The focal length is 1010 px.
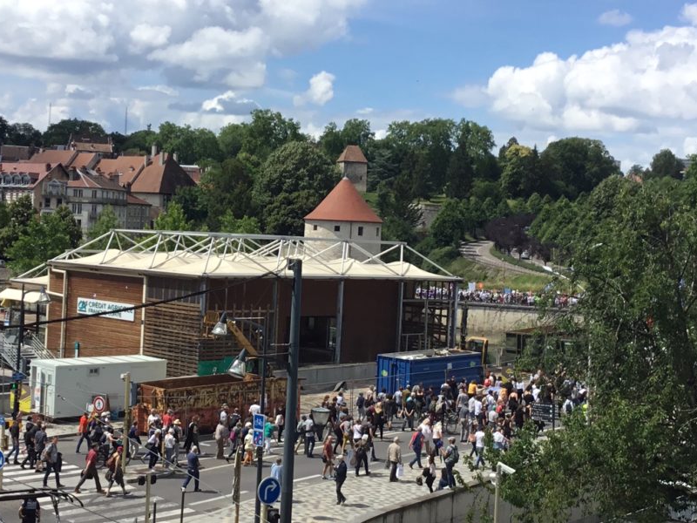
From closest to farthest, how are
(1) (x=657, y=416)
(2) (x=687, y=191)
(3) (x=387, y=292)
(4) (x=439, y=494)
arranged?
(1) (x=657, y=416), (4) (x=439, y=494), (3) (x=387, y=292), (2) (x=687, y=191)

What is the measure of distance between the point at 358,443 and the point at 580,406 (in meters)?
6.73

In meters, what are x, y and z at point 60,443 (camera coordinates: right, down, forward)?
(-8.33, 5.25, 29.22)

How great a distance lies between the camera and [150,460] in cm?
2559

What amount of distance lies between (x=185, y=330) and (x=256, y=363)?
3.14m

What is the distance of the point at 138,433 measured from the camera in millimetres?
29573

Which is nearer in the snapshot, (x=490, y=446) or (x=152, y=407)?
(x=490, y=446)

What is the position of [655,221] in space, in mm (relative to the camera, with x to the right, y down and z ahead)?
(6518, -841, 21491)

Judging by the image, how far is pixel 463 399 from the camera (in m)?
32.3

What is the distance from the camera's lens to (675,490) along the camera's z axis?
20664 millimetres

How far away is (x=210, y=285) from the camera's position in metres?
40.4

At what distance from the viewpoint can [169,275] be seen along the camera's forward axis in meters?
41.0

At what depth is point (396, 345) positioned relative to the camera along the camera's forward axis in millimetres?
49508

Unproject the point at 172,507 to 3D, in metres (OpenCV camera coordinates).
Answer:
(-4.02, 5.60, 23.02)

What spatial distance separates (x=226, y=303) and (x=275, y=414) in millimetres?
9998

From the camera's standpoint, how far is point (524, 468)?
809 inches

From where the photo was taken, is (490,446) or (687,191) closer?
(490,446)

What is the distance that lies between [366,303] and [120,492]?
25.1 meters

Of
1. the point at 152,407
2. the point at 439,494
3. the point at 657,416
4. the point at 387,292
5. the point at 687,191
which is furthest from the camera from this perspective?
the point at 687,191

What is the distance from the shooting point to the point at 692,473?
1996 centimetres

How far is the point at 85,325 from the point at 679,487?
3032cm

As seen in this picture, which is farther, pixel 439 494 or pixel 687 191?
pixel 687 191

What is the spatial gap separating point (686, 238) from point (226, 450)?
14442mm
